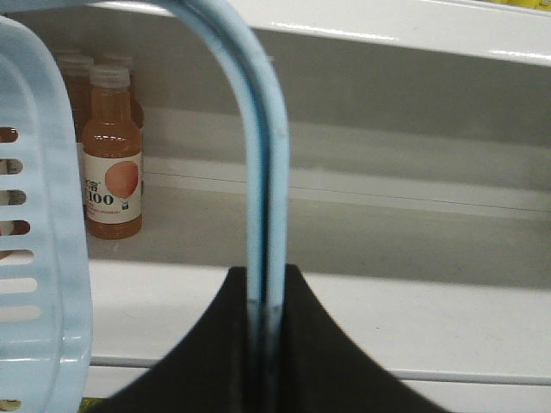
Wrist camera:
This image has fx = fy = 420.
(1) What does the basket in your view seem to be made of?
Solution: It seems to be made of plastic.
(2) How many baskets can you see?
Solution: I can see one basket.
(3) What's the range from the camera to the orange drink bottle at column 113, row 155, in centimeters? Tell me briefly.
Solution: The depth is 44.5 cm.
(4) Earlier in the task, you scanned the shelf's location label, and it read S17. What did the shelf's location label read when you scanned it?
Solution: The shelf's location label read S17.
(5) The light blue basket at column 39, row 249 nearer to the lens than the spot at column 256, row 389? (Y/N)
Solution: N
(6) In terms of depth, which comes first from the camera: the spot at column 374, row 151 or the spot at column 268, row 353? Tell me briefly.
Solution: The closer one is the spot at column 268, row 353.
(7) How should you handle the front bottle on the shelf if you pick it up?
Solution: Grip it gently but firmly around its body and keep it upright, taking care not to knock the bottles behind it.
